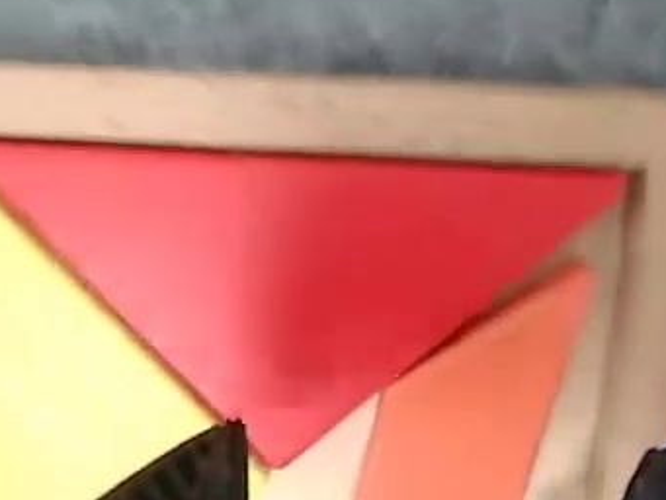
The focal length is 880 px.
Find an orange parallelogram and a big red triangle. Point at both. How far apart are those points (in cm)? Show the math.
Orange parallelogram: pixel (452, 454), depth ≈ 14.1 cm
Big red triangle: pixel (288, 264), depth ≈ 13.4 cm
Gap in the image plane ≈ 4.0 cm
Depth gap = 14.1 - 13.4 = 0.7 cm
Distance = sqrt(gap in the image plane^2 + depth gap^2) = sqrt(4.0^2 + 0.7^2) = 4.1 cm
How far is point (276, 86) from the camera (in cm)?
12.5
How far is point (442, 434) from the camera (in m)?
0.140
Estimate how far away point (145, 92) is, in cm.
12.7
